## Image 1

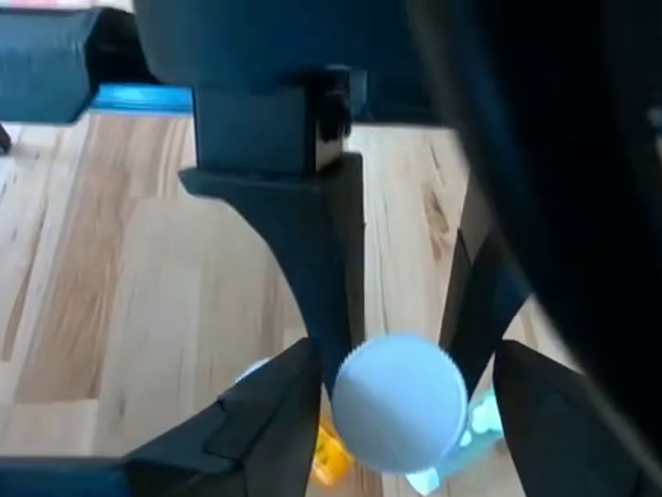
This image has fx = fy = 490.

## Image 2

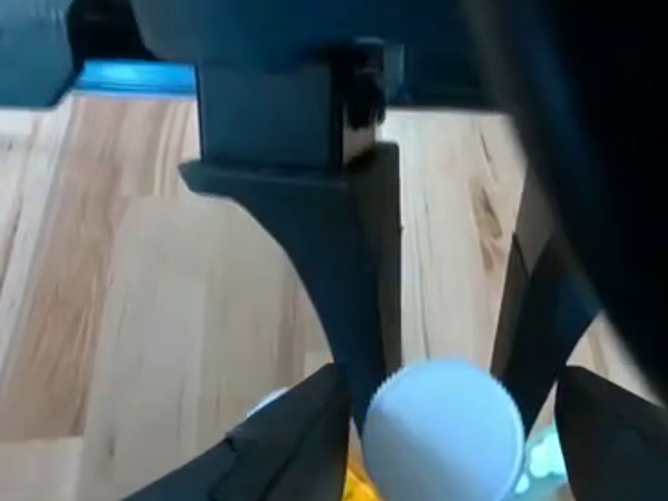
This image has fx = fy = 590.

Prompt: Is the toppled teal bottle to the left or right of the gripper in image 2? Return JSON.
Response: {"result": "right"}

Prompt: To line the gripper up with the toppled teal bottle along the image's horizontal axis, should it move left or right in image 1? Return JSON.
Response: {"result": "right"}

